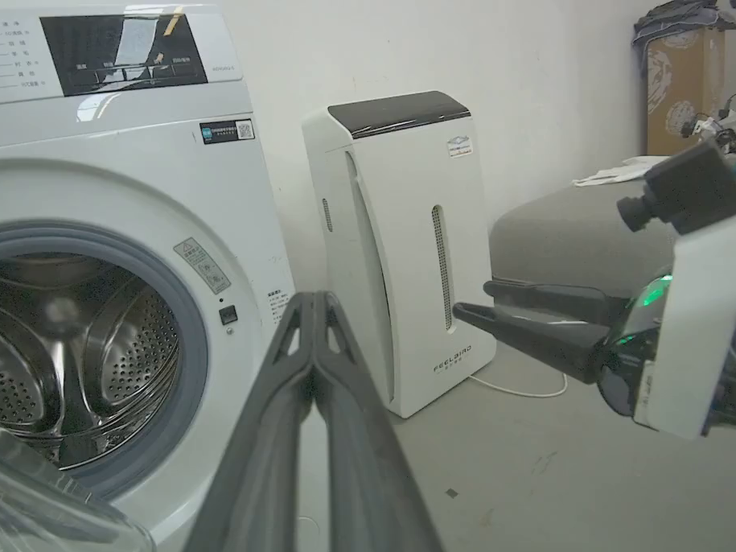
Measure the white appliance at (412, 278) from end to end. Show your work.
Actual size ~ 73.7 cm
Edge pixels: (383, 98), (432, 400)
Size in pixels = sqrt((432 - 383)**2 + (400 - 98)**2) = 306 px
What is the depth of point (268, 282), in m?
0.524
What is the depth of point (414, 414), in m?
0.995
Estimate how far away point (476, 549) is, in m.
0.636
